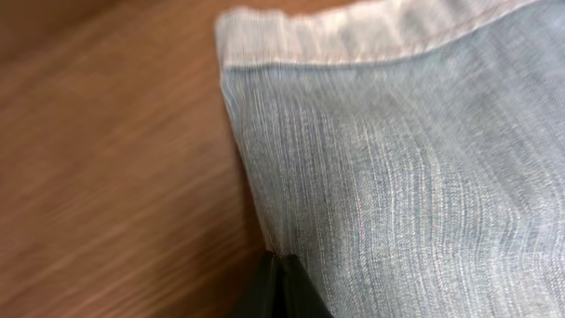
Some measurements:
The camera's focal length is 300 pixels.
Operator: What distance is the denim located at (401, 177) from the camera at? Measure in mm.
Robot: ~146 mm
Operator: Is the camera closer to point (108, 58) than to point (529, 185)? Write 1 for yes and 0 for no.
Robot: 0
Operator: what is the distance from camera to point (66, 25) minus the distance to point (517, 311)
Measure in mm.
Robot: ~38 mm
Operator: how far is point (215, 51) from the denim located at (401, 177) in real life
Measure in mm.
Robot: ~119 mm
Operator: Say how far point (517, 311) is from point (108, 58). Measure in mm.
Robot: ~240 mm
